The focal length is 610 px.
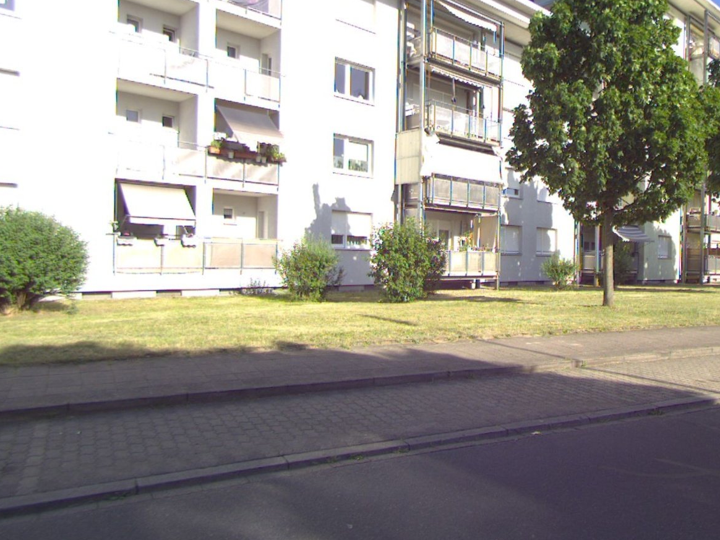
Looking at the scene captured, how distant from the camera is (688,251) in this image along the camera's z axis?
38018mm

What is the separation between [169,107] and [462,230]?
1331 centimetres

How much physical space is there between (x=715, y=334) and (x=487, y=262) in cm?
1602

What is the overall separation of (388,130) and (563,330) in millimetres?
15903

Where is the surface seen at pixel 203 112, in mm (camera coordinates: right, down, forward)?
(-4848, -4779, 19828)

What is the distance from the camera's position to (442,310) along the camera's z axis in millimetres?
12683

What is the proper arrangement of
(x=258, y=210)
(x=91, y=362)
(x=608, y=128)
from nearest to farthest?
1. (x=91, y=362)
2. (x=608, y=128)
3. (x=258, y=210)

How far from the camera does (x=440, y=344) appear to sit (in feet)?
29.2

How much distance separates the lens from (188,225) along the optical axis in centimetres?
1996

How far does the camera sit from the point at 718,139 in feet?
68.8

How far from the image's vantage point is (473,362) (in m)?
7.78

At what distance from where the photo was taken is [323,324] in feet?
33.6

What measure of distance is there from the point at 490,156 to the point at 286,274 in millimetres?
12354

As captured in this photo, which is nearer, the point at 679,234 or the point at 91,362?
the point at 91,362

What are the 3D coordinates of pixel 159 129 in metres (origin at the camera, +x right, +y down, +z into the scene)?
(-6.40, -4.38, 20.57)

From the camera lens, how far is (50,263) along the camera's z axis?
1377 cm

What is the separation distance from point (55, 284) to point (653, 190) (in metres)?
13.5

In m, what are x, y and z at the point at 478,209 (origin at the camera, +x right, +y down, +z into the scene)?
(5.57, -2.73, 28.05)

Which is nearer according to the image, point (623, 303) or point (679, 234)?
point (623, 303)

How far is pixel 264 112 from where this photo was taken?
21.1 meters

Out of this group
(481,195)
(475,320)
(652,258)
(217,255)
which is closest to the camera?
(475,320)

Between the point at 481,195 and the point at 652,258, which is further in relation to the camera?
the point at 652,258

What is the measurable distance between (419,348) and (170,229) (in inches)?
562
